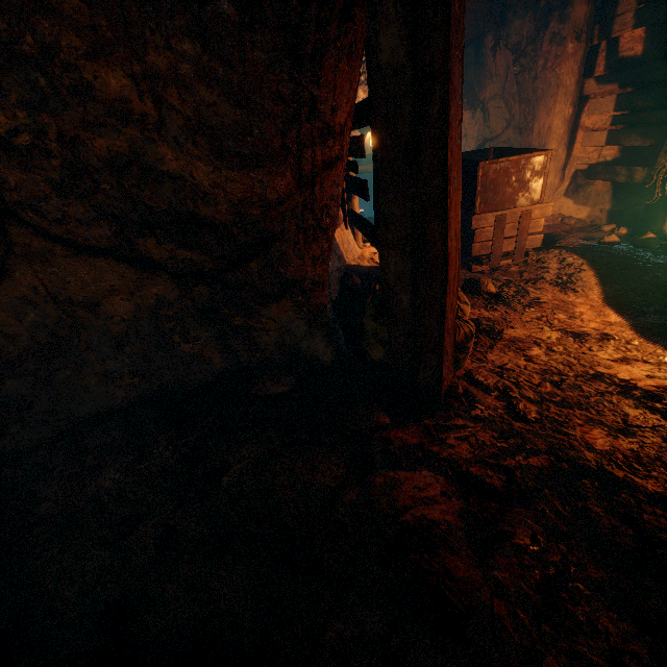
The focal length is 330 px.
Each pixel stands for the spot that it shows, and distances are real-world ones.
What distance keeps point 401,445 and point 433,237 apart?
4.95ft

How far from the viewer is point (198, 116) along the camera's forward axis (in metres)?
2.14

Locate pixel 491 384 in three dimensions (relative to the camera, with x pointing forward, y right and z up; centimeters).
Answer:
(288, 136, -44)

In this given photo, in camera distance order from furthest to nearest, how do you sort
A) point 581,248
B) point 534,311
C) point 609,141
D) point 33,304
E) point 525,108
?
1. point 525,108
2. point 609,141
3. point 581,248
4. point 534,311
5. point 33,304

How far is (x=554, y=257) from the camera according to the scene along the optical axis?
4918mm

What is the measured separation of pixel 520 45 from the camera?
7289mm

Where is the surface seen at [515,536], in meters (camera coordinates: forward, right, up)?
(1.91, 1.04, -1.16)

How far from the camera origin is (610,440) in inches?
90.0

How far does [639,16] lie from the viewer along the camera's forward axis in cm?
482

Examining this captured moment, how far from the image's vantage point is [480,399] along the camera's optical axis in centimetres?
276

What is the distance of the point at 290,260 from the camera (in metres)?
2.88

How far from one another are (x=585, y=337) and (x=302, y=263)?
2988mm

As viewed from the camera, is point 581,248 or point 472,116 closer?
point 581,248

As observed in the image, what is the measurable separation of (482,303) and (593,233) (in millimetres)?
3544

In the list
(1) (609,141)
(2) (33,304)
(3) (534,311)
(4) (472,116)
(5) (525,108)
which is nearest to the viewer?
(2) (33,304)

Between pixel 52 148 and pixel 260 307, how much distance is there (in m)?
1.86

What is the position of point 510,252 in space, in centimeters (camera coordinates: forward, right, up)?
(538, 285, 130)

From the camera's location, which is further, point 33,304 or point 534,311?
point 534,311

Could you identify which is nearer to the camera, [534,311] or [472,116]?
[534,311]

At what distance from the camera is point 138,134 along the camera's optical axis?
219 centimetres

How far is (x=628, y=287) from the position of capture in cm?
406

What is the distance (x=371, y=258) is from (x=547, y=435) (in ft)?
14.5

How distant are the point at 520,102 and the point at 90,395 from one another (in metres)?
10.2
